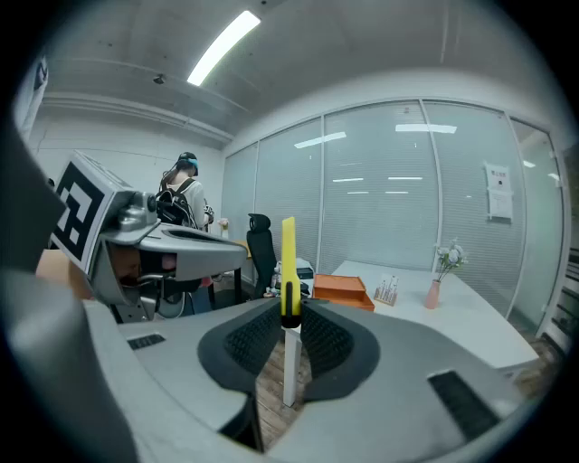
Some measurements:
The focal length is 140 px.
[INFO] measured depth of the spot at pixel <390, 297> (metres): 0.518
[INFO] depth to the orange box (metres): 0.562
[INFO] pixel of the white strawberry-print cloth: not found
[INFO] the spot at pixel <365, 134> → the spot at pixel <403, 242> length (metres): 1.116
